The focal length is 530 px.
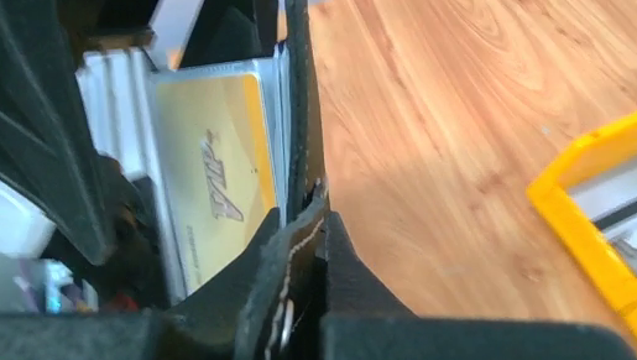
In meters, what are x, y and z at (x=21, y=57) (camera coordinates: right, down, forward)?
(-0.080, -0.033, 0.143)

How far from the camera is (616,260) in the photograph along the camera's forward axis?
0.399 meters

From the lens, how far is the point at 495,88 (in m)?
0.551

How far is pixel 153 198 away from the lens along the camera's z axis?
55.4 centimetres

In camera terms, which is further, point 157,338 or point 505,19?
point 505,19

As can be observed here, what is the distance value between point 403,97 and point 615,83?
0.214 meters

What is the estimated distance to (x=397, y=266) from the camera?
1.561ft

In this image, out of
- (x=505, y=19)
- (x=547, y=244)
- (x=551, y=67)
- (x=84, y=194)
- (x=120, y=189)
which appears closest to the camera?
(x=84, y=194)

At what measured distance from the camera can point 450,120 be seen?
21.37 inches

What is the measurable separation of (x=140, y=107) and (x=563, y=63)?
0.479m

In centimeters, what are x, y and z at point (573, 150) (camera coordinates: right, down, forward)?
(20.5, -2.4, 42.1)

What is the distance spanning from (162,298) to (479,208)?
11.94 inches

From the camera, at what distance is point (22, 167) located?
0.176 metres

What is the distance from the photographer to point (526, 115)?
0.529m

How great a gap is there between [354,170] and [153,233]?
0.206 meters

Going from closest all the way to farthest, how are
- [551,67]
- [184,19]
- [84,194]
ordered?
[84,194]
[551,67]
[184,19]

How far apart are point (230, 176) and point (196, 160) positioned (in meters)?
0.022

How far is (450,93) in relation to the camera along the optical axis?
0.560 m

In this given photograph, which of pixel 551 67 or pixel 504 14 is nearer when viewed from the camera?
pixel 551 67

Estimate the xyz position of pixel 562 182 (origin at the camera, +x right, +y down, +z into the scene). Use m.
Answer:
(0.206, 0.002, 0.445)

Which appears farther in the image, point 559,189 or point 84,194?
point 559,189

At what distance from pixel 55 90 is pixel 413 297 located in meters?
0.368

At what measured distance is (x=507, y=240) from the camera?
469mm
